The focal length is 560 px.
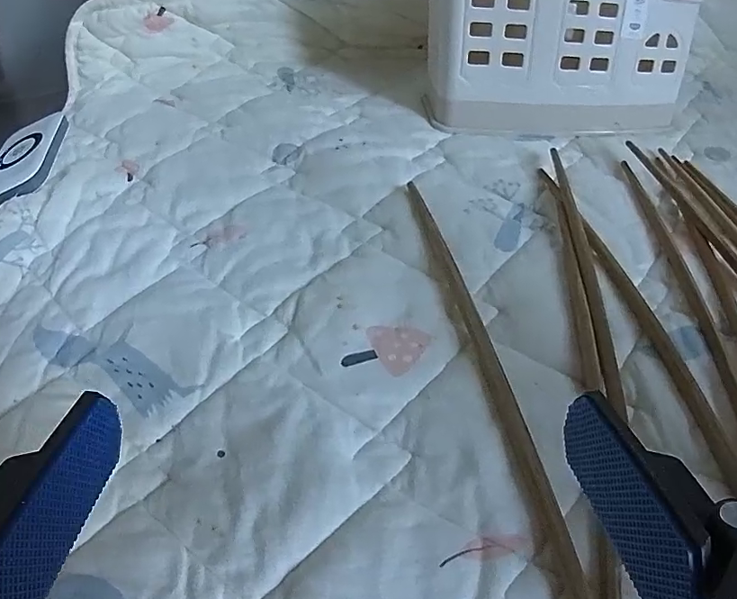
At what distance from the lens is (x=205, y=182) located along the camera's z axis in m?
0.318

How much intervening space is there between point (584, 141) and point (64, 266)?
0.333 meters

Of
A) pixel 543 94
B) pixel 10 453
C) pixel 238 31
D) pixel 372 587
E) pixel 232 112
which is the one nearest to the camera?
pixel 372 587

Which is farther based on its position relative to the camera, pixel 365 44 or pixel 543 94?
pixel 365 44

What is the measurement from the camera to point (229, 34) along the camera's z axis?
42.1 cm

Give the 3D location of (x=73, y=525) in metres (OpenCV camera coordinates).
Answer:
(-0.051, 0.042, 0.083)

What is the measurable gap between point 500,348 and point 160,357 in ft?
0.476

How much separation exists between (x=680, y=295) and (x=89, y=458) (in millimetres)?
263

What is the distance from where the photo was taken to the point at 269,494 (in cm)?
18.6

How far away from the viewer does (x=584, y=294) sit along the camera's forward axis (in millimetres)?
248

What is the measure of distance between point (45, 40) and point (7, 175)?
0.204 m

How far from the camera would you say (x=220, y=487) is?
18.7 centimetres

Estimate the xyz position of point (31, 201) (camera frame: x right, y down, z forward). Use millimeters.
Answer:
(-209, -56, 294)

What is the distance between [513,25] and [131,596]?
35.0 cm

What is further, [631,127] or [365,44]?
[365,44]

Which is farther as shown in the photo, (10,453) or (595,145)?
(595,145)

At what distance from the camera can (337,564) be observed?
16.9cm

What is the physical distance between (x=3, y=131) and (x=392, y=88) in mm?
353

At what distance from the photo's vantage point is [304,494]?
0.187 m

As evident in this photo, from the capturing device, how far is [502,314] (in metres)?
0.244

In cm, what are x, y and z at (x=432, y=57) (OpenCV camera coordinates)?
(4.4, -16.0, 34.3)

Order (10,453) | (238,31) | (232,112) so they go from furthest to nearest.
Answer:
(238,31)
(232,112)
(10,453)

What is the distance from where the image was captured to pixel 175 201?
305 mm
